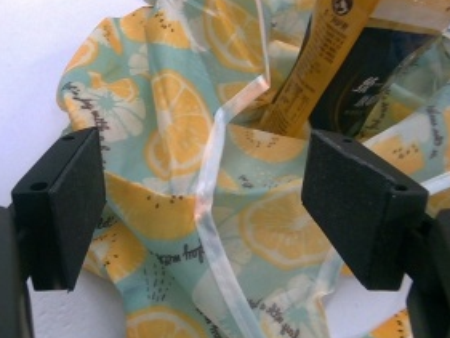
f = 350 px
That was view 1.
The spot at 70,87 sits 15 cm from the camera.
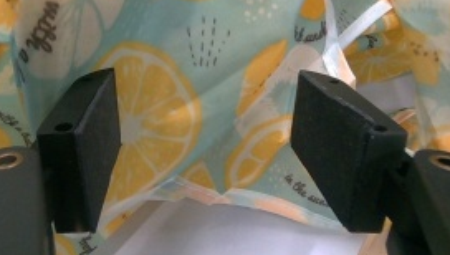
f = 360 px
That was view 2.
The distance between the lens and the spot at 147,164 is 14 cm.
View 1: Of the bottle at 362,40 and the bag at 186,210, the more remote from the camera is the bottle.
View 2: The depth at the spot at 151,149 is 13 cm.
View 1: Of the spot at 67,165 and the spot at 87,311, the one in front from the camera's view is the spot at 67,165.
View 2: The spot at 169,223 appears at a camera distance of 19 cm.
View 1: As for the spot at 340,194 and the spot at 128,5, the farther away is the spot at 128,5.
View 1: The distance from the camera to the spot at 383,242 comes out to 8 cm.
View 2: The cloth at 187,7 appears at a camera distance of 11 cm.
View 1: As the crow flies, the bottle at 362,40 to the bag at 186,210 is 11 cm.
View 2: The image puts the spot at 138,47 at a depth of 11 cm.
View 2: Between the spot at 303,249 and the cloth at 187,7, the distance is 14 cm.
